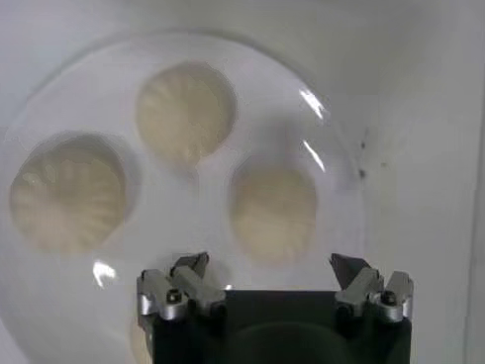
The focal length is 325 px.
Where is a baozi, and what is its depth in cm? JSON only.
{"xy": [274, 210], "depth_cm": 30.6}
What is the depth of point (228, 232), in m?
0.298
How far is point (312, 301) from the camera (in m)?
0.158
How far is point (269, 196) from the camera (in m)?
0.305
